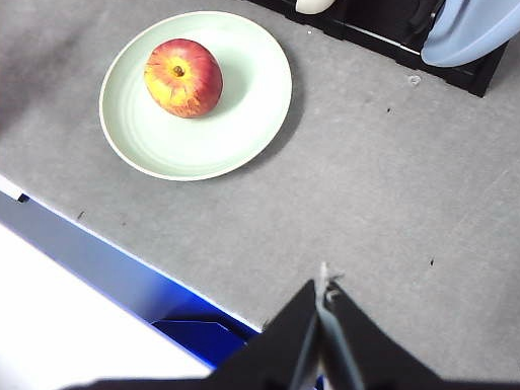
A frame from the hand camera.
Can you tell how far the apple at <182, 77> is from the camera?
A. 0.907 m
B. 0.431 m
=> B. 0.431 m
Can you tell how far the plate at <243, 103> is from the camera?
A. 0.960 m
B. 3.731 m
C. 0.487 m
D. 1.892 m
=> C. 0.487 m
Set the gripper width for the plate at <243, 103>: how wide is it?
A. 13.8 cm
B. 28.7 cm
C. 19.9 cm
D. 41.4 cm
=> C. 19.9 cm
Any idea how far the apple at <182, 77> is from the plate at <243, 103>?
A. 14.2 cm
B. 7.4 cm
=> B. 7.4 cm
